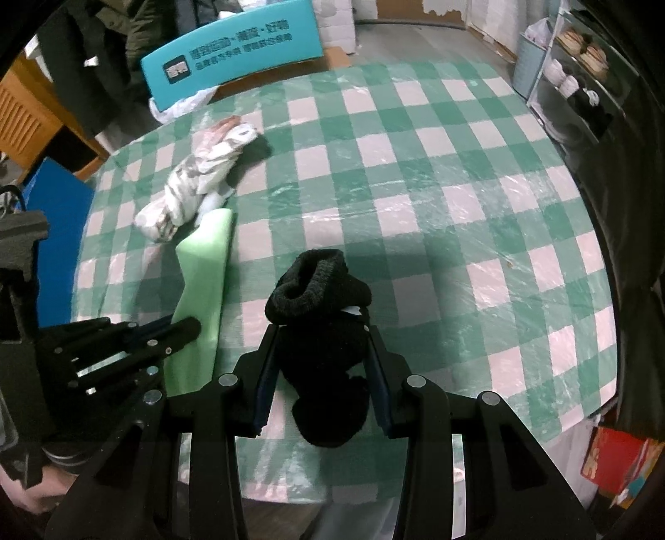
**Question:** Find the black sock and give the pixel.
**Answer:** column 320, row 290

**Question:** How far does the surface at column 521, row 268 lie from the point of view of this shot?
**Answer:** About 15.7 cm from the camera.

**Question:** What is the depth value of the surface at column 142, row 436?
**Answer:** Around 4.5 cm.

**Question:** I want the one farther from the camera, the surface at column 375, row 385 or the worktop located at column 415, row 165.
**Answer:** The worktop located at column 415, row 165 is more distant.

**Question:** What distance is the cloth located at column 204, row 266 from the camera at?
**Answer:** Approximately 18.9 cm.

